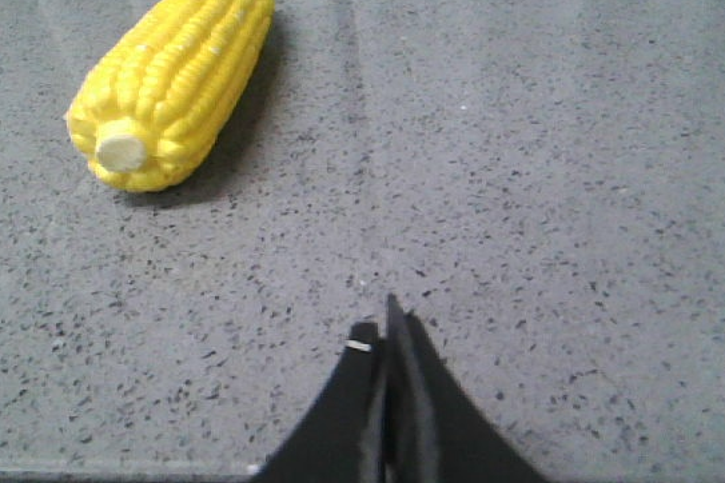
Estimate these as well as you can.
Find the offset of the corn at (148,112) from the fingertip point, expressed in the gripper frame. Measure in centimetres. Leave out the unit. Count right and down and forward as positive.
(-7.8, -1.9, 11.1)

